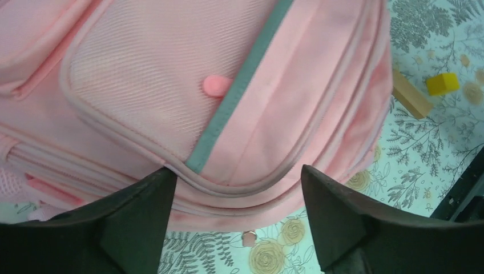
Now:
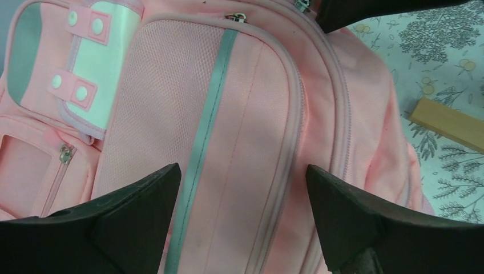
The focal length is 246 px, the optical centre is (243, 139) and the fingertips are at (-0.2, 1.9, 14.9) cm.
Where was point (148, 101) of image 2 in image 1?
out of view
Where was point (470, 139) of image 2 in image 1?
[414, 105]
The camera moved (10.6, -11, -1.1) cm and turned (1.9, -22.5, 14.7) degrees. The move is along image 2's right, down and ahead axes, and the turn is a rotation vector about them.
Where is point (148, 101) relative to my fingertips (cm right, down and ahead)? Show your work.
Match in image 1: out of view, so can't triangulate
Depth ≈ 17.6 cm
Right of the camera = (x - centre x) * depth / focal length = (148 - 243) * 17.6 / 246 = -6.8 cm
Down from the camera = (y - centre y) * depth / focal length = (101 - 139) * 17.6 / 246 = -2.7 cm
From the fingertips = (right, down, depth) - fingertips = (-6.8, -2.7, 17.6) - (-0.2, 1.9, 14.9) = (-6.6, -4.6, 2.7) cm
Would closing now pinch that exact spot? no
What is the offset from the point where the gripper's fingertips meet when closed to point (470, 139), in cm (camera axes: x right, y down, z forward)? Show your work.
Match in image 1: (414, 105)
Lens distortion: small
With the camera's turn undone = (414, 105) rotated by (-1.9, 22.5, -14.7) degrees = (596, 20)
Shift in x = 596 - 470 = 126 px
Pixels from centre = 596 - 243 = 353 px
Depth = (focal length * move right - pixels from centre * move ahead) / shift = (246 * 10.6 - 353 * (-1.1)) / 126 = (2607.6 - (-388.3)) / 126 = 2995.9 / 126 = 23.8 cm
Right of the camera ≈ 22.3 cm
Down from the camera ≈ 0.0 cm
From the fingertips = (right, down, depth) - fingertips = (22.3, 0.0, 23.8) - (-0.2, 1.9, 14.9) = (22.5, -1.9, 8.9) cm
Would closing now pinch that exact spot? no
